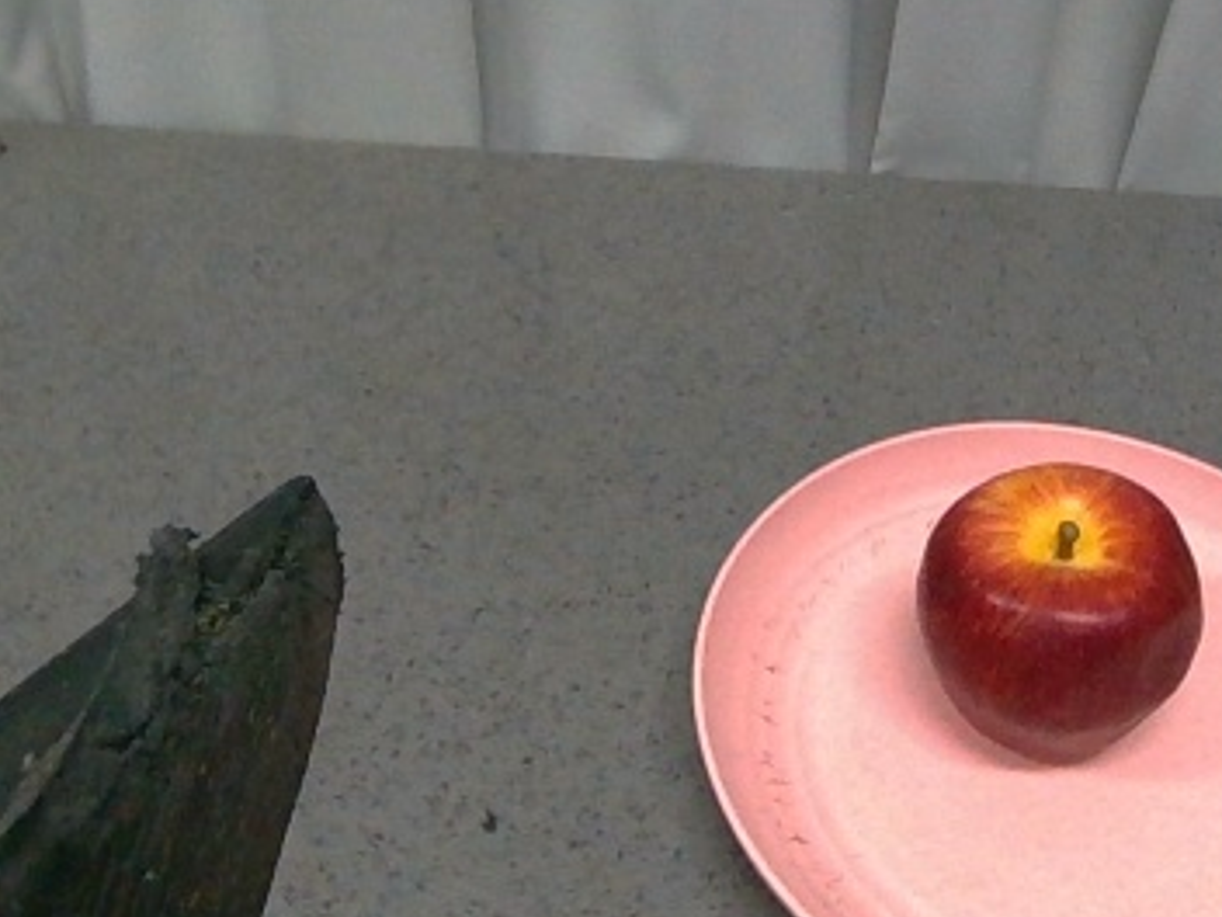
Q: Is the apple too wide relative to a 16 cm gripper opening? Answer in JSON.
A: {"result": false}
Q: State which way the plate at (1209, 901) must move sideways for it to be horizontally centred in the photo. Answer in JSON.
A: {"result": "left"}
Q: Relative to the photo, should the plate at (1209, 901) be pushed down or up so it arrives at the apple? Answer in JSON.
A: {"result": "up"}
